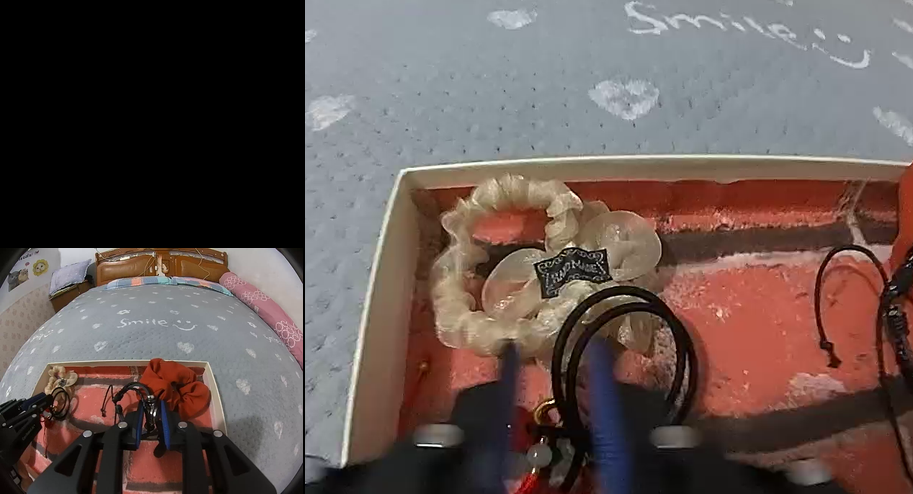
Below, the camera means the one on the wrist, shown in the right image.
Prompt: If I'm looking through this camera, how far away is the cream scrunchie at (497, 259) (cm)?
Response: 16 cm.

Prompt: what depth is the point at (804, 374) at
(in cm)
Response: 16 cm.

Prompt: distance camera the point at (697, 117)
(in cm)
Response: 24 cm.

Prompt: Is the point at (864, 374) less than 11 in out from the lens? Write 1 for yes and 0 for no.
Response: 1

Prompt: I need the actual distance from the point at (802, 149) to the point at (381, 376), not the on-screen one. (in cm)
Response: 24 cm.

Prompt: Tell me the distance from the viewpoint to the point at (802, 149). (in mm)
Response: 236 mm.

